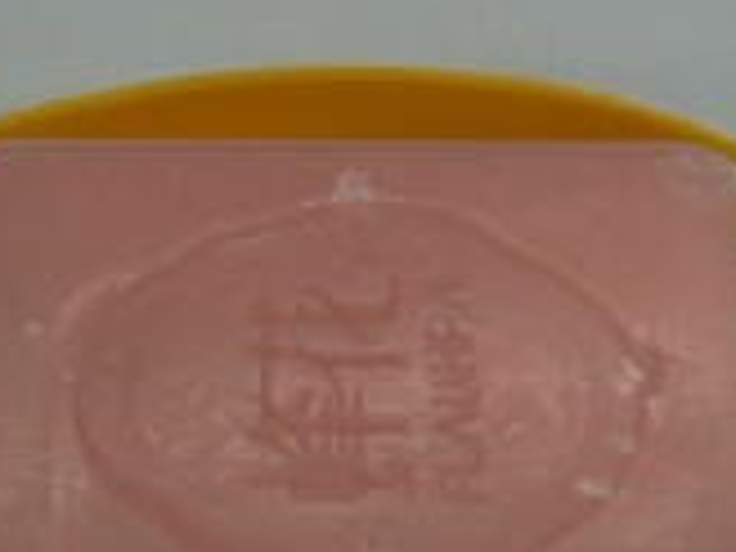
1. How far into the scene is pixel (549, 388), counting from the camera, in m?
Approximately 0.078 metres.
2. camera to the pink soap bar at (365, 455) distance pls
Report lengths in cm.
Approximately 7.3 centimetres.
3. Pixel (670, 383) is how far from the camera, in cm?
Approximately 8.0 centimetres.
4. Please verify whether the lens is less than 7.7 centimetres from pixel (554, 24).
No.
